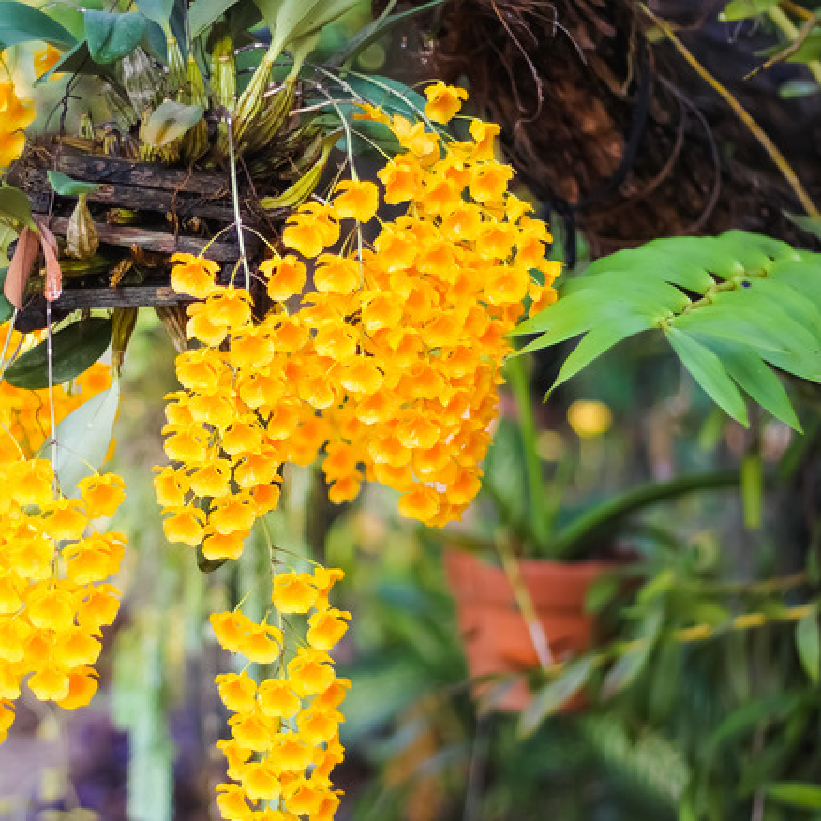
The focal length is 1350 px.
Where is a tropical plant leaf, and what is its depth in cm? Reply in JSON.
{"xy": [731, 312], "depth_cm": 88.8}
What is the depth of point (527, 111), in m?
1.107
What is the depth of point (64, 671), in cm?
83.2
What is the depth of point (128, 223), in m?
0.898
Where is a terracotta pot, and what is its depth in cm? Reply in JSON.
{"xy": [508, 625], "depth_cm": 167.8}
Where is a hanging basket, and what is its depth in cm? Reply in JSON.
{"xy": [141, 223], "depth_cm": 90.3}
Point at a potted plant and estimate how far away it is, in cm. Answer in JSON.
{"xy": [546, 552], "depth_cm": 173.2}
